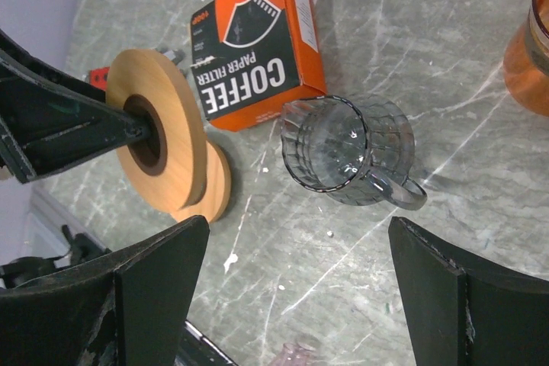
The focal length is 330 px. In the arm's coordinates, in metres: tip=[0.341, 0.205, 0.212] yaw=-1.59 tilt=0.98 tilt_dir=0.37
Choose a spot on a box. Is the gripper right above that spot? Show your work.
Box: at (256, 68)
Where the gripper would land: (407, 201)
Offset right in the picture: about -0.137 m
Offset up in the picture: about 0.136 m
Picture right, in the arm's axes = (cos(yaw), sin(yaw)) = (cos(-1.59), sin(-1.59)) = (-0.019, -1.000)
Picture up, in the arm's axes = (-sin(yaw), cos(yaw)) = (1.000, -0.019)
Move = offset right * picture right + offset up * picture up = -0.137 * (-0.019, -1.000) + 0.136 * (1.000, -0.019) = (0.139, 0.134) m
Goal = tip + move = (0.341, 0.205) + (0.139, 0.134) = (0.480, 0.339) m
Distance to move = sqrt(0.139^2 + 0.134^2) = 0.193 m
Lined up (within 0.02 m)? 0.193 >= 0.02, so no
